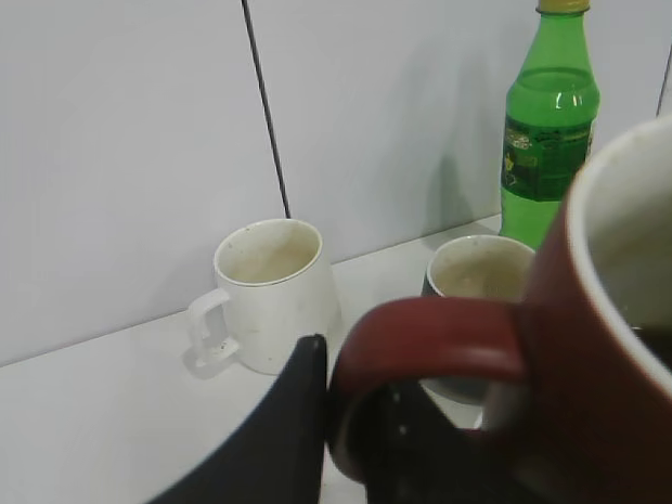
- Which is the far one, pixel (x=466, y=89) or the red cup at (x=593, y=351)?
= pixel (x=466, y=89)
- Pixel (x=576, y=215) or pixel (x=257, y=254): which one is farther away from the camera?
= pixel (x=257, y=254)
- Compare pixel (x=636, y=295) with pixel (x=246, y=104): which one is closer to the camera?
= pixel (x=636, y=295)
- farther from camera: pixel (x=354, y=76) than pixel (x=13, y=91)?
= yes
